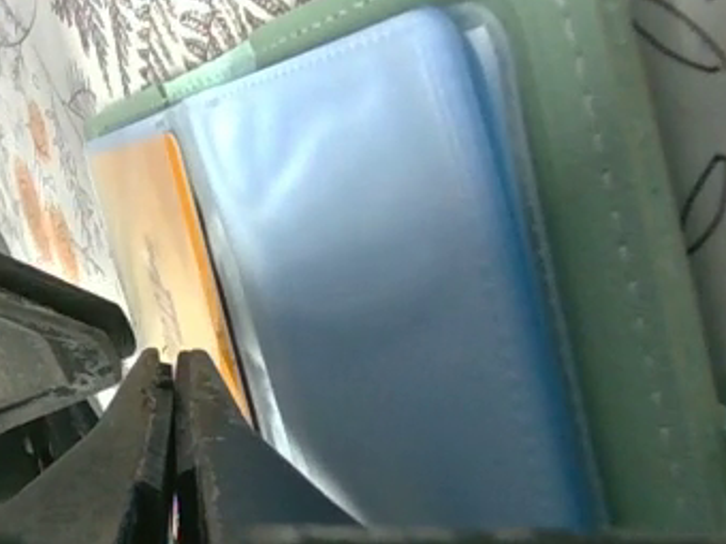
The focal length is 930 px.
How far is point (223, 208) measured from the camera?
126 mm

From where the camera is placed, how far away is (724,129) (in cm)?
7.3

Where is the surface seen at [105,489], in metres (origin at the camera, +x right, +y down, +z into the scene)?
(-0.025, 0.021, 0.086)

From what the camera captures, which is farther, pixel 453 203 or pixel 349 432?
pixel 349 432

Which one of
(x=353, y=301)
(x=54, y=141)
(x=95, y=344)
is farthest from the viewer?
(x=54, y=141)

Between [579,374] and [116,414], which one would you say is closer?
[579,374]

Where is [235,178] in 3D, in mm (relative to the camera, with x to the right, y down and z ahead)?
(-17, -12, 121)

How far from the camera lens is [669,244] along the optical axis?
0.255 ft

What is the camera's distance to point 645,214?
0.08m

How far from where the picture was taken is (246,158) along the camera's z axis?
0.12 m

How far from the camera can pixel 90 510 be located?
80 mm

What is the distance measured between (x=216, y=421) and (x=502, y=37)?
5.3cm

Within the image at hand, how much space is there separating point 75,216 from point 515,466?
19.8 centimetres

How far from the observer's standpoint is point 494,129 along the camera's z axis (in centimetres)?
8.6

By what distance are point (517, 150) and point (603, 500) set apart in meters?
0.03

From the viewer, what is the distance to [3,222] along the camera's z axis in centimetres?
39.4

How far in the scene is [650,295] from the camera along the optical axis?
79 mm

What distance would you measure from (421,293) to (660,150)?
0.100 ft

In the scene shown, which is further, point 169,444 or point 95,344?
point 95,344

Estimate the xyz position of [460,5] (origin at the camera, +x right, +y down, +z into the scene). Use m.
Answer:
(0.009, -0.025, 0.088)

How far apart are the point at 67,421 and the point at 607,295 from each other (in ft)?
1.06

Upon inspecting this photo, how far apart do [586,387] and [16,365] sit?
0.455 feet

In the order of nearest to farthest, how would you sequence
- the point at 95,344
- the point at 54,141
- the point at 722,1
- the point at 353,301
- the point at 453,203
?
the point at 722,1
the point at 453,203
the point at 353,301
the point at 95,344
the point at 54,141
